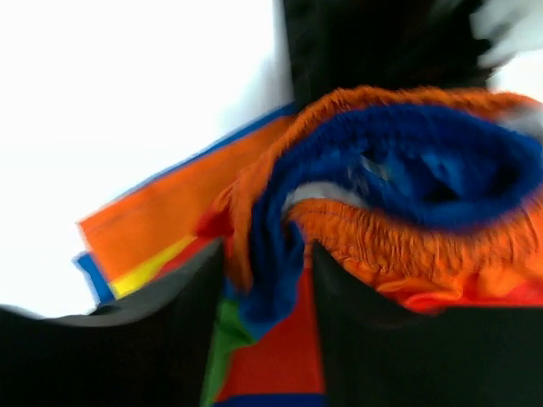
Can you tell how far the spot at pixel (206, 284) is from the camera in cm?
roughly 12.4 centimeters
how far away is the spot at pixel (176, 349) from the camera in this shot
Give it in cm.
roughly 9.1 centimeters
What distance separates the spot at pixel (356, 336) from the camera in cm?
roughly 6.8 centimeters
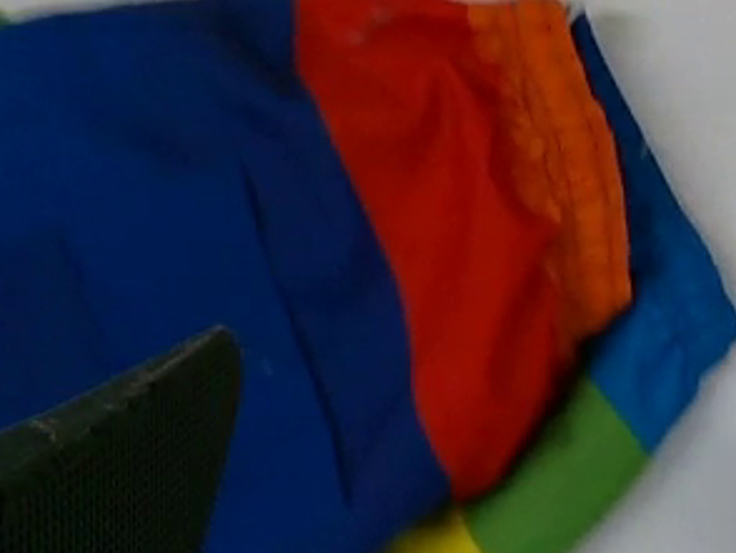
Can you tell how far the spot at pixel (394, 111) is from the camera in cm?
roughly 33.2 centimeters
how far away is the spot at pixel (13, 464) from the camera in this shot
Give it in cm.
roughly 10.0 centimeters
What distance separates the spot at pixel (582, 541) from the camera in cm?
roughly 37.4 centimeters
